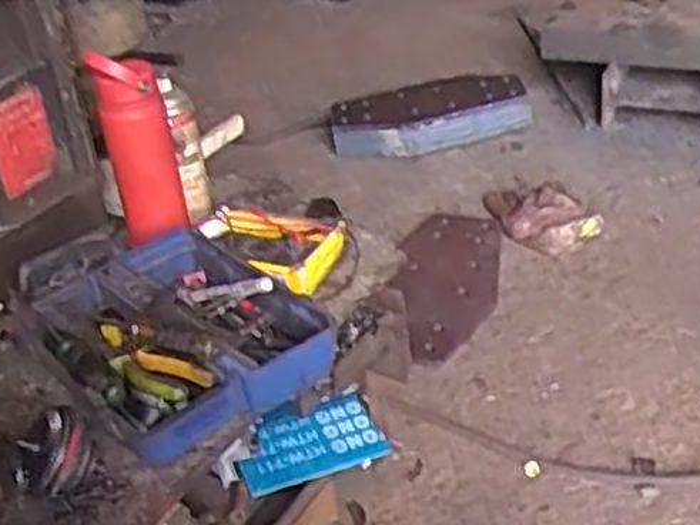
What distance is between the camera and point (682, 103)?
205.0 cm

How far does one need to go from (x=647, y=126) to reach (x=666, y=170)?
6.66 inches

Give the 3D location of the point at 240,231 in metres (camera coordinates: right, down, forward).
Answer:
(-0.131, -0.037, 1.181)

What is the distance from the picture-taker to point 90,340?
1.032 meters

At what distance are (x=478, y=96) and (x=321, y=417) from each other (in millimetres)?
1022

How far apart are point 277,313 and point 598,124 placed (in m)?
1.264

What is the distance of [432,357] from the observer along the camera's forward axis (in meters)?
1.482

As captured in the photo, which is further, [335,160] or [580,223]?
[335,160]

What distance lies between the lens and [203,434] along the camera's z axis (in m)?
0.914

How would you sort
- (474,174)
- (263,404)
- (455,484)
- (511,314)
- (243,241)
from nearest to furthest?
(263,404) < (243,241) < (455,484) < (511,314) < (474,174)

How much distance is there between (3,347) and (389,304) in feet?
1.403

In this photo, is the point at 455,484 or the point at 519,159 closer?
the point at 455,484

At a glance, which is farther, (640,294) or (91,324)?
(640,294)

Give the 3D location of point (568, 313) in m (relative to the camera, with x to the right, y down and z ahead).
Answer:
(0.336, 0.078, 1.553)

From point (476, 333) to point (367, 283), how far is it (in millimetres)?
422

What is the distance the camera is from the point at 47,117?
1165 mm

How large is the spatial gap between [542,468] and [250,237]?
0.487m

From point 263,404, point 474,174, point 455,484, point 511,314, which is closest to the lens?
point 263,404

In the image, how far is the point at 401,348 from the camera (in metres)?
1.087

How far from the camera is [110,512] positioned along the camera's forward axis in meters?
0.877

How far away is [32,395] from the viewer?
3.374 ft

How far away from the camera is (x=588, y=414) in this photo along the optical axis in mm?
1365

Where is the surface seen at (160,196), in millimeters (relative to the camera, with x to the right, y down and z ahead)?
(-235, -82, 1225)
